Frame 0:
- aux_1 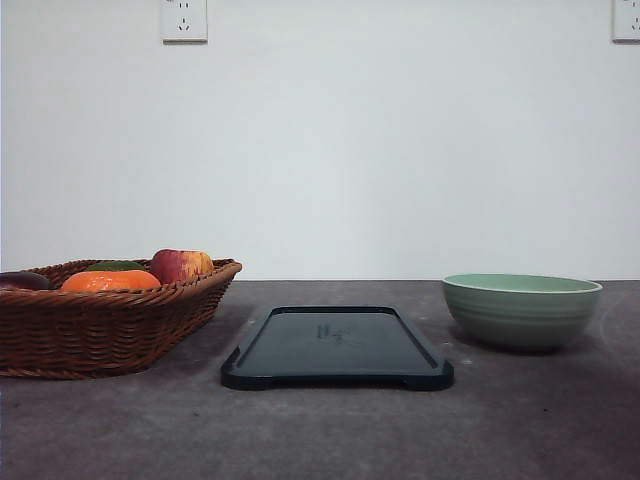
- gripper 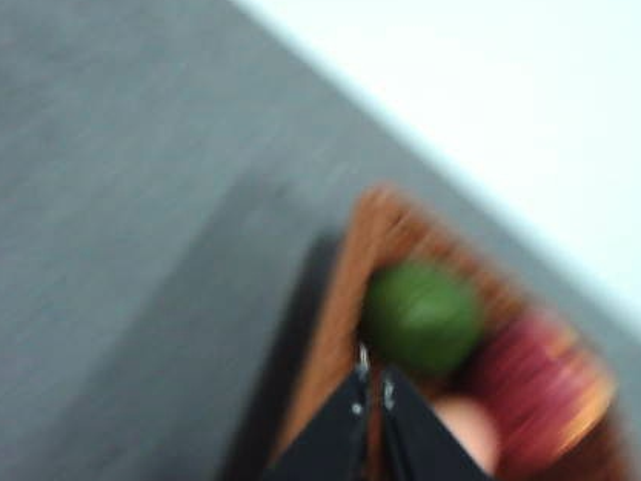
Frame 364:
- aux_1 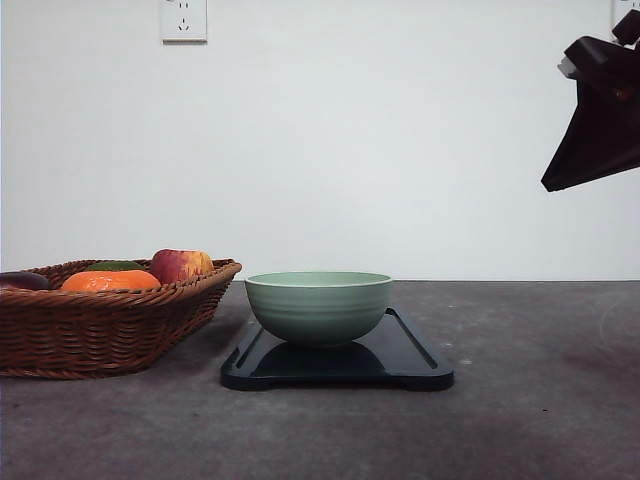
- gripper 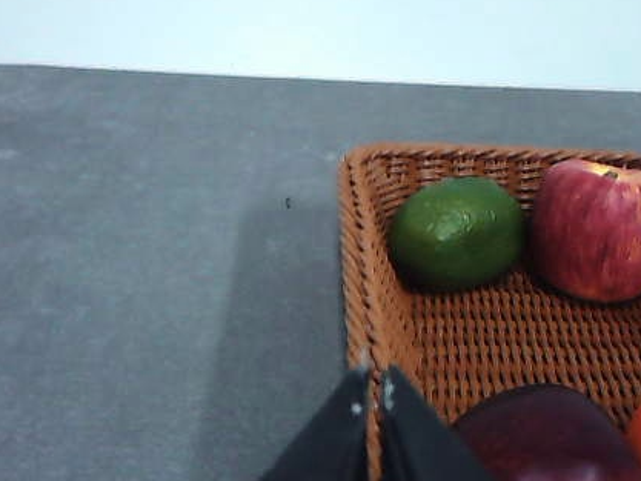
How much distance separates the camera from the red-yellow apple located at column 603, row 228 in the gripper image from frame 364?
I'd say 32.6 centimeters.
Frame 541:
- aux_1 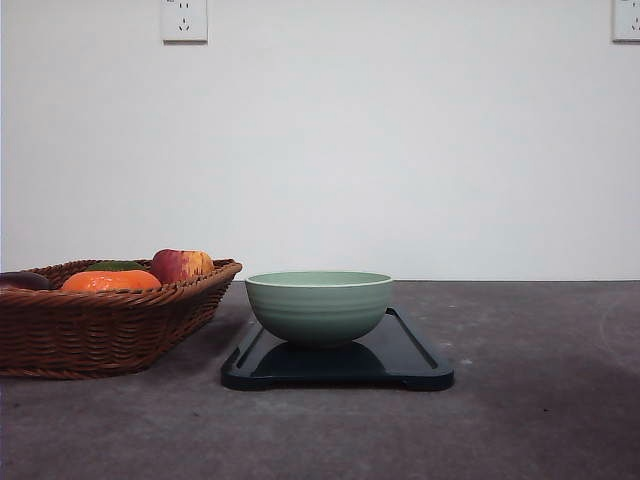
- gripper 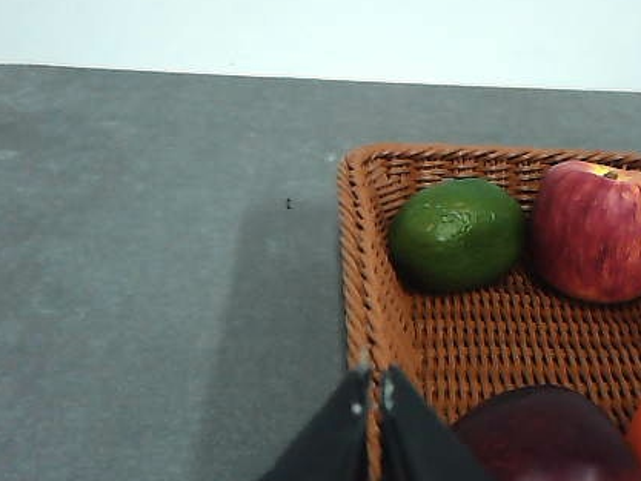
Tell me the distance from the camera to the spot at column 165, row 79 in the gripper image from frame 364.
71.4 centimeters.
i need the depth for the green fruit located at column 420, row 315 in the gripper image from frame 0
Close to 35.0 centimeters.
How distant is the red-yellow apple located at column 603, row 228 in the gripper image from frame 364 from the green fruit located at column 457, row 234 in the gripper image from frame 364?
Somewhere around 7.0 centimeters.
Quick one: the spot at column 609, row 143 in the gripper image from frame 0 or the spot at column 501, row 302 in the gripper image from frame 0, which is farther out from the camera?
The spot at column 609, row 143 in the gripper image from frame 0 lies farther out.
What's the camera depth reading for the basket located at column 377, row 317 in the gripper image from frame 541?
I'd estimate 25.9 centimeters.
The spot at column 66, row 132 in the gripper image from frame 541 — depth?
That's 57.9 centimeters.
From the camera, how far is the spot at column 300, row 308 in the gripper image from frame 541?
Estimated at 37.6 centimeters.
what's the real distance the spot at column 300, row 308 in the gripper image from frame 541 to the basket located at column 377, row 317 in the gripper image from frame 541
I'd say 12.1 centimeters.
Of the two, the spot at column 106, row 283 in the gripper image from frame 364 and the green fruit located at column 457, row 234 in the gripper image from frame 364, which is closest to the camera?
The green fruit located at column 457, row 234 in the gripper image from frame 364 sits closer.
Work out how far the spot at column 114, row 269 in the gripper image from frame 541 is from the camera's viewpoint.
The spot at column 114, row 269 in the gripper image from frame 541 sits about 40.5 centimeters away.
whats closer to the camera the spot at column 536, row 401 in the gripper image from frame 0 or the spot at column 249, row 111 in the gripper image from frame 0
The spot at column 536, row 401 in the gripper image from frame 0 is nearer.
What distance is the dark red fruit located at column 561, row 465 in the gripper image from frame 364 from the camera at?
Maybe 19.5 centimeters.
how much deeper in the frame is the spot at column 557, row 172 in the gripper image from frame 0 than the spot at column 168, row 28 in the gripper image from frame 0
Estimated 18.6 centimeters.
